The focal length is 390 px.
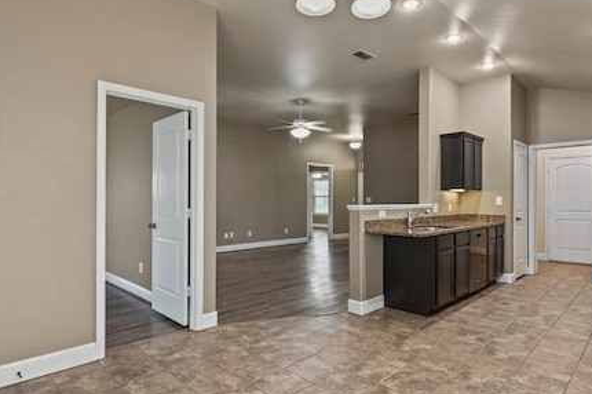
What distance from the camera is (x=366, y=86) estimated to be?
6.43 m

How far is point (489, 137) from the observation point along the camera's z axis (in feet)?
19.2

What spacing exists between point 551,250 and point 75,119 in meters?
8.39

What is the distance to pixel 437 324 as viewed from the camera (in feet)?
12.6

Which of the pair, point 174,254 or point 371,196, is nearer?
point 174,254

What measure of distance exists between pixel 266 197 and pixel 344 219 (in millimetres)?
3114

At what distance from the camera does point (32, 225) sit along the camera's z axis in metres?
2.80

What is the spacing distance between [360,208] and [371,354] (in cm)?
158

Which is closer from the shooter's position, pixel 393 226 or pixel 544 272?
pixel 393 226

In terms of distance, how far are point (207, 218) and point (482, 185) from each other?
14.1 feet

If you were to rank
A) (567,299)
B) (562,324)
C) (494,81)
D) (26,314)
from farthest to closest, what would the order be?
1. (494,81)
2. (567,299)
3. (562,324)
4. (26,314)

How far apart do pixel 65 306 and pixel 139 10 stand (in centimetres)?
242

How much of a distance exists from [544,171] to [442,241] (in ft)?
16.7

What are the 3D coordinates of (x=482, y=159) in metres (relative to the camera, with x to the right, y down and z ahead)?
(2.82, -0.57, 5.92)

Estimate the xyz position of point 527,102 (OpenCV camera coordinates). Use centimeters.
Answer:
(378, -153, 638)

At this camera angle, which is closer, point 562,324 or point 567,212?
point 562,324

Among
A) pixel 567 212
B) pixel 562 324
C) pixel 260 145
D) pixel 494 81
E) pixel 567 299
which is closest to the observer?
pixel 562 324

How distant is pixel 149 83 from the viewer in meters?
3.38

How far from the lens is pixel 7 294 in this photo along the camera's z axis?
270cm

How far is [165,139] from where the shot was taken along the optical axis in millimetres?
4211

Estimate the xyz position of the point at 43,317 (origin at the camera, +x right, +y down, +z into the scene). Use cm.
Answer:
(-180, 87, 284)

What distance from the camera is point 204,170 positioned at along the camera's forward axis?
3767 millimetres

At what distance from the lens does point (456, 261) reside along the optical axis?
4.47 meters
